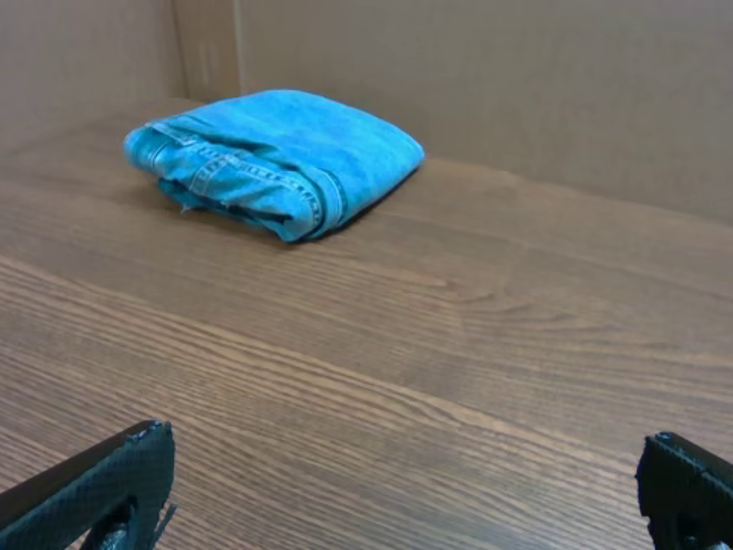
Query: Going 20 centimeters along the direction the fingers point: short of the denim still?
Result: Yes.
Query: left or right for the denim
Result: left
